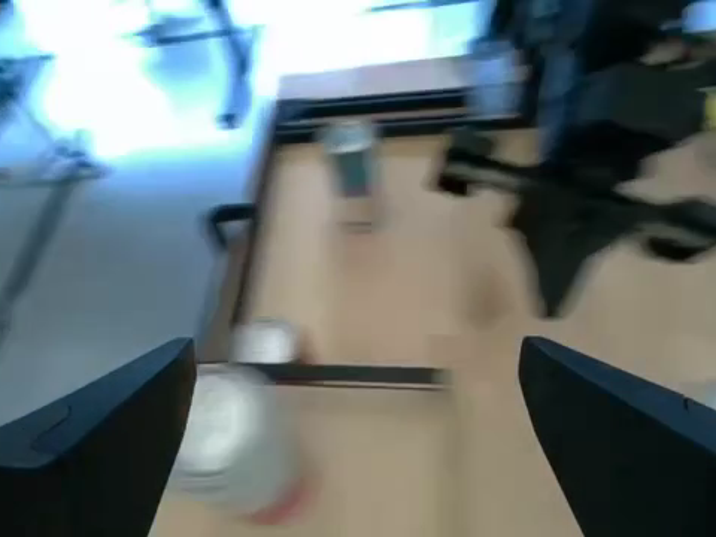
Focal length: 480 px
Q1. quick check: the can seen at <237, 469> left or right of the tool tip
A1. Left.

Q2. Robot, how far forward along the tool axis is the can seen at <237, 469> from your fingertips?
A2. 0.085 metres.

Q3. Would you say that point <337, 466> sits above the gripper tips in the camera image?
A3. No.

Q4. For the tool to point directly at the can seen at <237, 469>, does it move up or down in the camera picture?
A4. Down.

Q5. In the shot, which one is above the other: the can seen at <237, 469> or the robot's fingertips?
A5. The robot's fingertips.

